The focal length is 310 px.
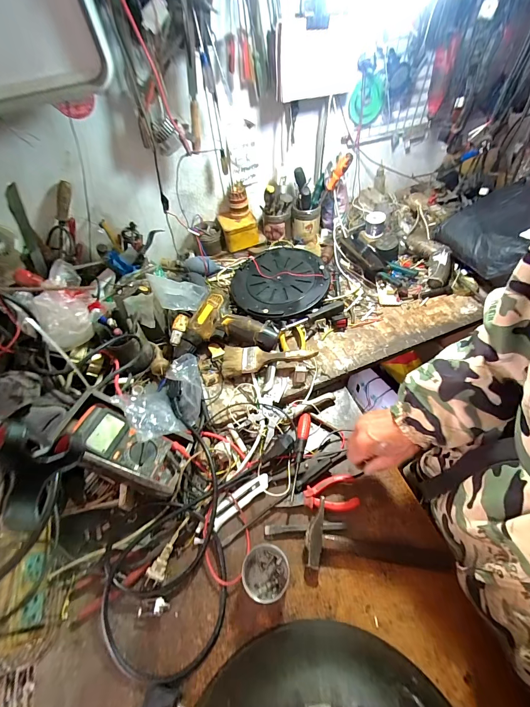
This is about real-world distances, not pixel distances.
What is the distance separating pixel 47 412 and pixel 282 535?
1.408ft

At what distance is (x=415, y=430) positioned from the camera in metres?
0.416

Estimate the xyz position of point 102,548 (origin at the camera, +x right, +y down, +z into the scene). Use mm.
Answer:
(-251, 302, 475)

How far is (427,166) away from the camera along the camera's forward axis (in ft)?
3.533

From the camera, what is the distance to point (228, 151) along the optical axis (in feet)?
2.625

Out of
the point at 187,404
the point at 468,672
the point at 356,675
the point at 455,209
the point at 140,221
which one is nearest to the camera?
the point at 356,675

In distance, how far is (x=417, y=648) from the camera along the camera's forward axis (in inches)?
15.76

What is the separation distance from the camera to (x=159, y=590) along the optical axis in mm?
442

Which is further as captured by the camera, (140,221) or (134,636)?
(140,221)

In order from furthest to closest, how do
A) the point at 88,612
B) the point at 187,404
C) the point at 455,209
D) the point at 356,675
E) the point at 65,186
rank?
the point at 455,209, the point at 65,186, the point at 187,404, the point at 88,612, the point at 356,675

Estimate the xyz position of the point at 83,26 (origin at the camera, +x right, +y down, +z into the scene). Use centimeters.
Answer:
(-28.7, -51.7, 48.4)

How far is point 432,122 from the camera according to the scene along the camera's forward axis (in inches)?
36.39

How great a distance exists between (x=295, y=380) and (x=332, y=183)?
0.599 m

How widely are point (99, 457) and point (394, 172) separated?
118.0 cm

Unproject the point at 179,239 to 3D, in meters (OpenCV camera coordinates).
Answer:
(-0.260, -0.346, 0.928)

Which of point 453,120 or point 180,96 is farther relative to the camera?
point 453,120

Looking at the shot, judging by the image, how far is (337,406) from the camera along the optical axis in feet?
2.054

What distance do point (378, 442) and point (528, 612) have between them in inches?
8.13

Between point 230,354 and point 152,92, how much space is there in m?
0.577

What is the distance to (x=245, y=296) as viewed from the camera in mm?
772

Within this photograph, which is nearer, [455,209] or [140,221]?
[140,221]

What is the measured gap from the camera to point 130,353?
65.1 centimetres

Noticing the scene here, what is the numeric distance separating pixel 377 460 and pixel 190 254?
74.0 centimetres
